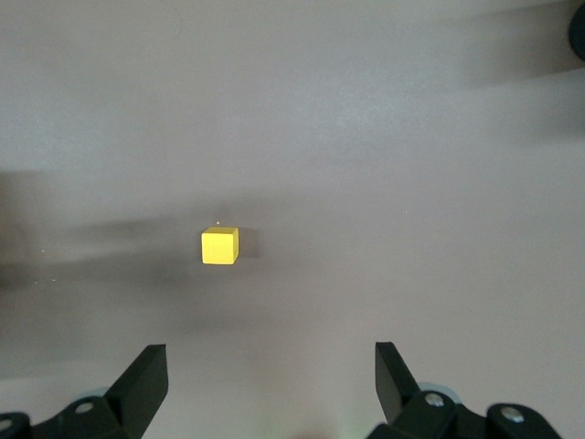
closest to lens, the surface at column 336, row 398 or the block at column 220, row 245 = The block at column 220, row 245.
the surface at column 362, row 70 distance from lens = 54 cm.
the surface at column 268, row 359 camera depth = 64 cm.
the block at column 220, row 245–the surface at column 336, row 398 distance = 36 cm.
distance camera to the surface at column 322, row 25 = 52 cm.
